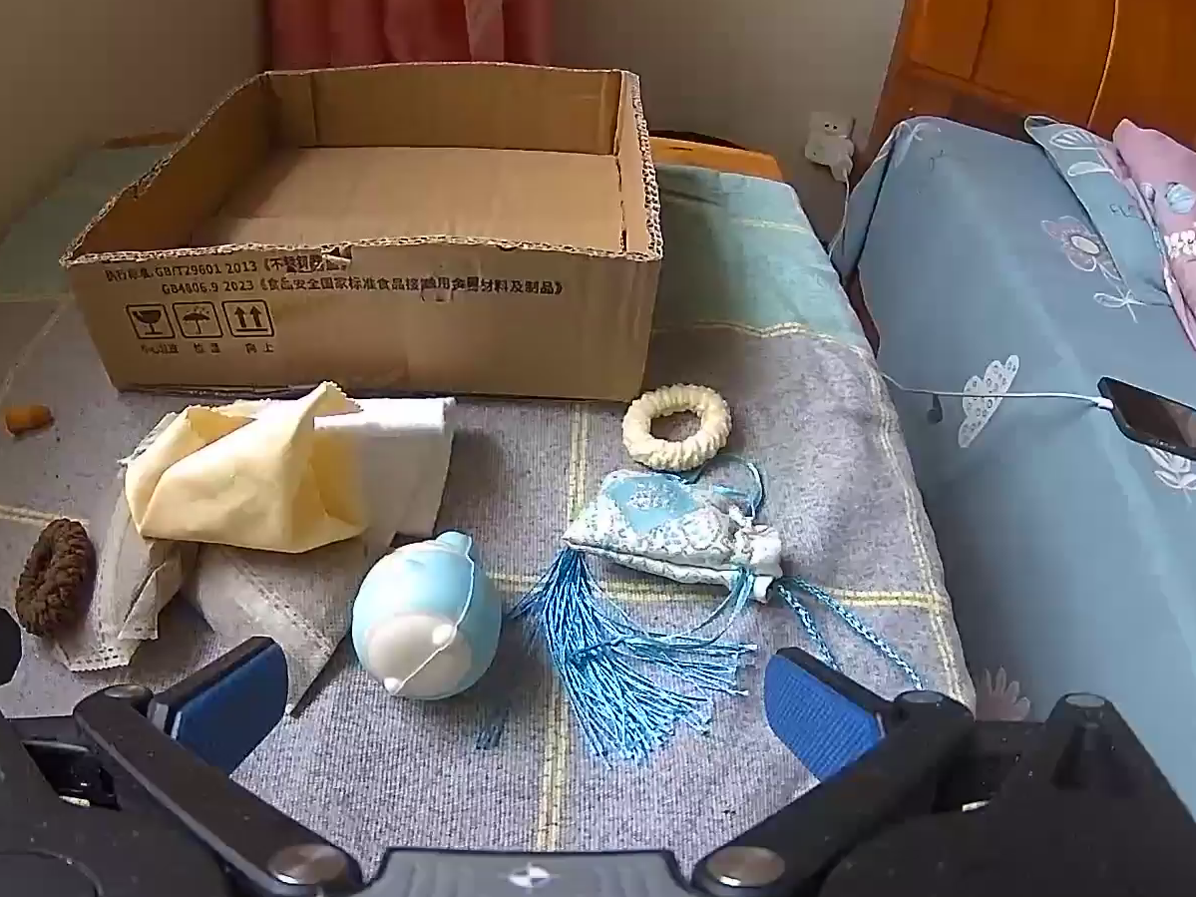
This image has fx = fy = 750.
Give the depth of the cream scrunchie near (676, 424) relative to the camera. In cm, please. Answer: 32 centimetres
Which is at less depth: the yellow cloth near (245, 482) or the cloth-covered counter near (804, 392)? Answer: the yellow cloth
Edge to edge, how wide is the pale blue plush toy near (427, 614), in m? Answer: 0.05 metres
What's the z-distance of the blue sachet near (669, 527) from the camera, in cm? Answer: 25 centimetres
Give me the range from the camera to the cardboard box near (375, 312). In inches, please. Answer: 11 inches
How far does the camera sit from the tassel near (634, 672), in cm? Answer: 24 centimetres
